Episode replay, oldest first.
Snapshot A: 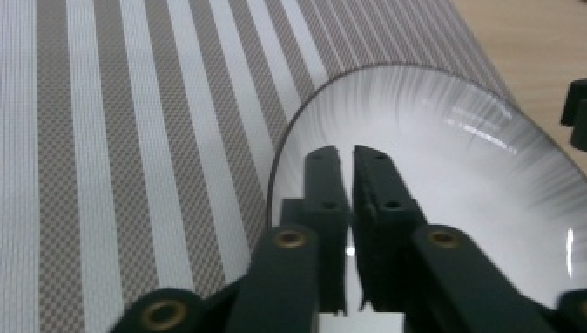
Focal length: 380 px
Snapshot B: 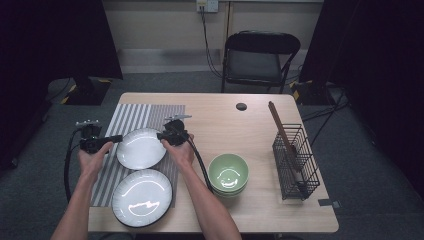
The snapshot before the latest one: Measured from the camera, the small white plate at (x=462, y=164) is 19.0 cm away.
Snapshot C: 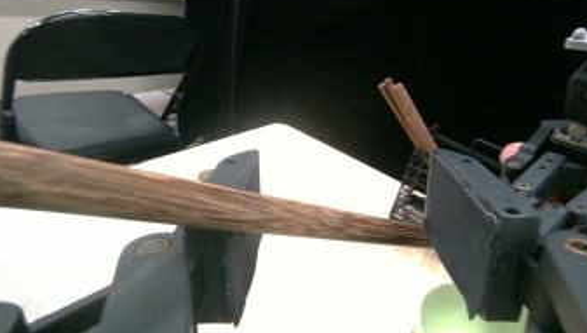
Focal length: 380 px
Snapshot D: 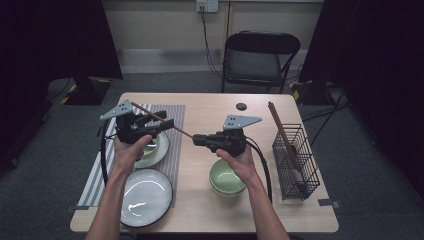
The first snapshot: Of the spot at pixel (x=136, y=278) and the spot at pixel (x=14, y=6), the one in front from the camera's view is the spot at pixel (x=136, y=278).
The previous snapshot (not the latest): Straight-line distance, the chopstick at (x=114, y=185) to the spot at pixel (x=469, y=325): 35.2 cm.
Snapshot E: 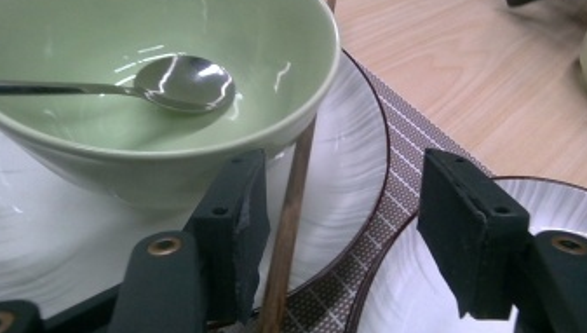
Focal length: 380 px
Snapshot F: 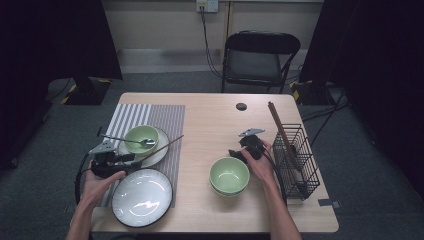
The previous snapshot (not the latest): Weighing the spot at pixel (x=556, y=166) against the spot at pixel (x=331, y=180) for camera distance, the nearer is the spot at pixel (x=331, y=180).
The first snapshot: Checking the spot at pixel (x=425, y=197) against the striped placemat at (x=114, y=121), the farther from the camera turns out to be the spot at pixel (x=425, y=197).
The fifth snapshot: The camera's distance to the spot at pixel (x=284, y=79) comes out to 17.3 cm.
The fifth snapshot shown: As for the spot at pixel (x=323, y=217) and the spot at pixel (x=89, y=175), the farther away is the spot at pixel (x=323, y=217).
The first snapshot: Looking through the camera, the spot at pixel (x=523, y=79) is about 28.6 cm away.
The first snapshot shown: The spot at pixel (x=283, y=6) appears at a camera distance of 22.8 cm.
